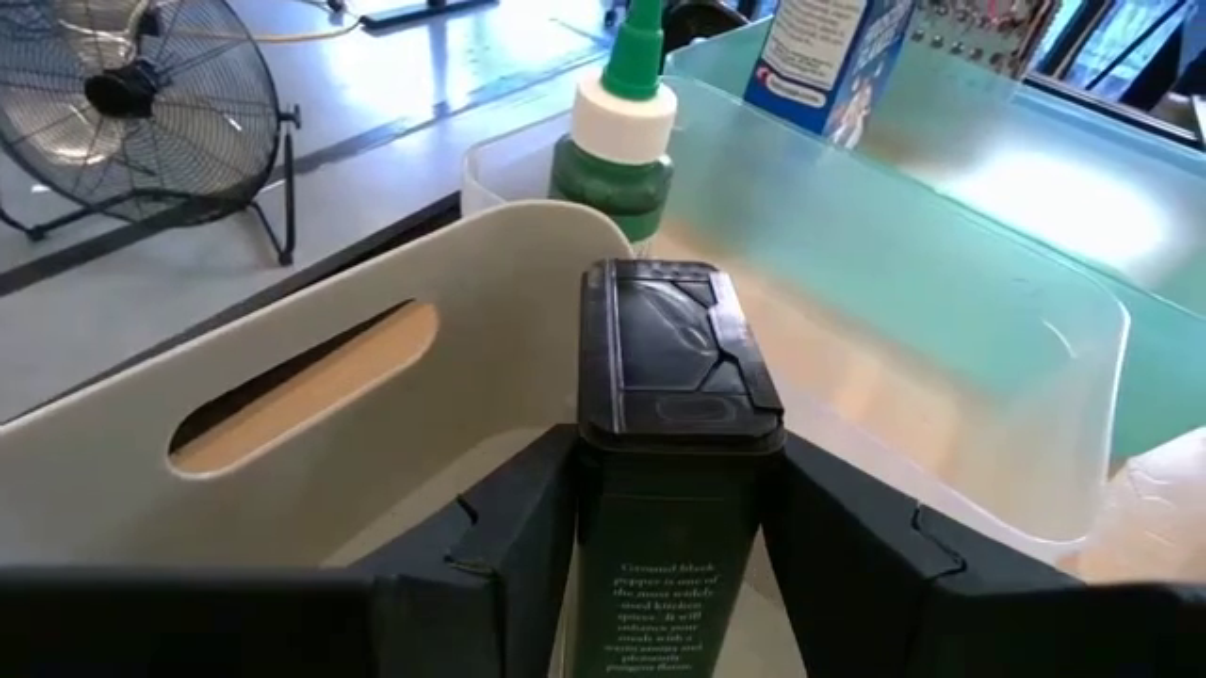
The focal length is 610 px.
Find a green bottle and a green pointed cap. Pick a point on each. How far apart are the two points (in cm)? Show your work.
Green bottle: pixel (613, 170), depth ≈ 16.5 cm
Green pointed cap: pixel (630, 74), depth ≈ 15.6 cm
Difference across the image ≈ 2.3 cm
Depth difference = 16.5 - 15.6 = 0.9 cm
Straight-line distance = sqrt(difference across the image^2 + depth difference^2) = sqrt(2.3^2 + 0.9^2) = 2.5 cm
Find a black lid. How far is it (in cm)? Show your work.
Location: (675, 388)
Opposite edges: (581, 356), (760, 356)
Size in the image = 760 - 581 = 179 px
Real size ≈ 3.0 cm
Distance from the camera = focal length * real size / size in the image = 610 * 3.0 / 179 = 10.2 cm
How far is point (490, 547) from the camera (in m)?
0.063
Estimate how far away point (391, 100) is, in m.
2.073
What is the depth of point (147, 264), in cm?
134.3
